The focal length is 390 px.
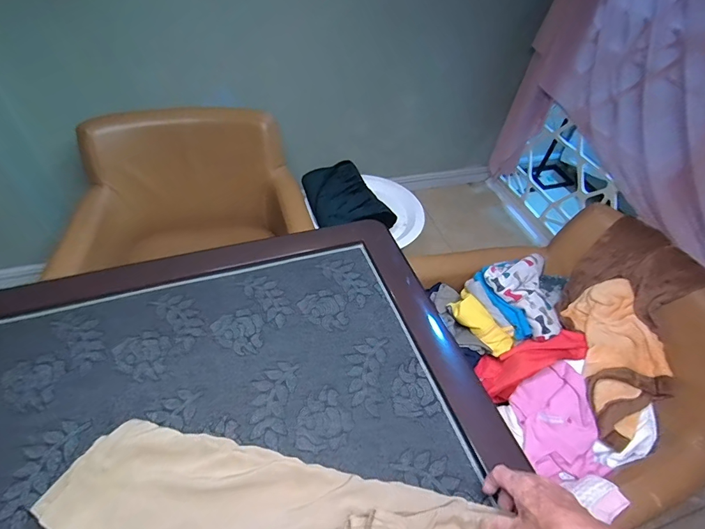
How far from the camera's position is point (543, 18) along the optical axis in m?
1.584

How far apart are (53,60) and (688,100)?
7.052 ft

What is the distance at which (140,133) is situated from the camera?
3.670 ft

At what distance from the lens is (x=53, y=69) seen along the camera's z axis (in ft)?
4.796

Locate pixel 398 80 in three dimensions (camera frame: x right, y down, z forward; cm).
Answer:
(22.4, -90.2, 191.2)

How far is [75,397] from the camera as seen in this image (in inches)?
25.19

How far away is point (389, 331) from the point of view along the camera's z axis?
2.463 ft

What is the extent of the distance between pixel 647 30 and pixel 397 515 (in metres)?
1.553

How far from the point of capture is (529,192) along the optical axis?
210.3cm

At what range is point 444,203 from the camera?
82.21 inches

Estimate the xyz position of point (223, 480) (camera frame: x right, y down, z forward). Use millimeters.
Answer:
(-182, 306, 550)

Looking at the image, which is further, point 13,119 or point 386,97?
point 386,97

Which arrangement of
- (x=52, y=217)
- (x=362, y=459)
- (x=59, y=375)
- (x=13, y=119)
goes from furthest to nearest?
(x=52, y=217) > (x=13, y=119) > (x=59, y=375) > (x=362, y=459)

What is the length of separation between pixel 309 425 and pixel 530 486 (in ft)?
1.067

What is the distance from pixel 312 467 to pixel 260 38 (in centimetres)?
183.9

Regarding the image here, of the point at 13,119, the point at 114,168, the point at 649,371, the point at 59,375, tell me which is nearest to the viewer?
the point at 59,375

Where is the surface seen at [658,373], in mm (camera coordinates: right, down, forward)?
(658, 234, 836)

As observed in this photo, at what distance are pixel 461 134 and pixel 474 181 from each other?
1.195 feet

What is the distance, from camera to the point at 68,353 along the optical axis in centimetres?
69.3

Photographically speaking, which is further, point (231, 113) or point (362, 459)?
point (231, 113)

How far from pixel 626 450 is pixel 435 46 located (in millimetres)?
1685

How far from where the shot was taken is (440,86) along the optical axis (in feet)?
6.121

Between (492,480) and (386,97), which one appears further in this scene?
(386,97)
